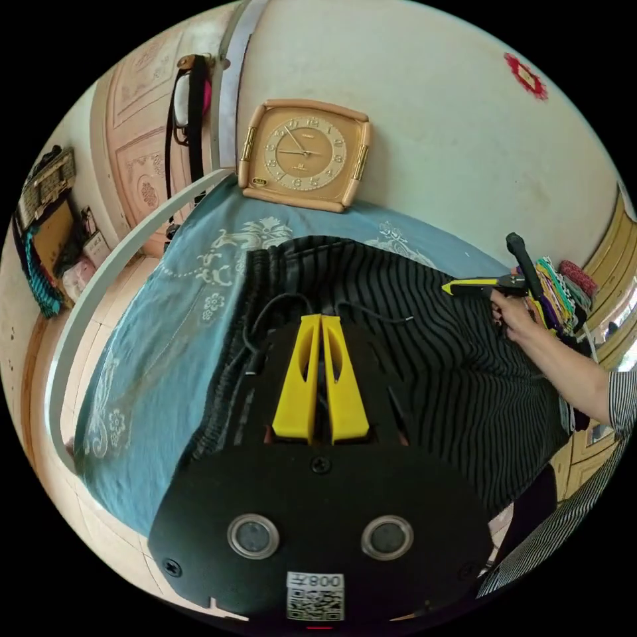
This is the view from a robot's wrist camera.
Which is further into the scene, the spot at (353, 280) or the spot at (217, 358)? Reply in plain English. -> Probably the spot at (353, 280).
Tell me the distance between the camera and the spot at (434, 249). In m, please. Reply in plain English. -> 0.687 meters from the camera.
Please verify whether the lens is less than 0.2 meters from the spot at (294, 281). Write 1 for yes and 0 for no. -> 0
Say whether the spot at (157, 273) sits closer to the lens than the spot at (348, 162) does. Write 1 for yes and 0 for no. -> 1
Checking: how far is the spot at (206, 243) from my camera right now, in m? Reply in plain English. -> I'd say 0.450 meters.
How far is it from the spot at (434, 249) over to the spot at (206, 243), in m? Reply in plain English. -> 0.868 meters
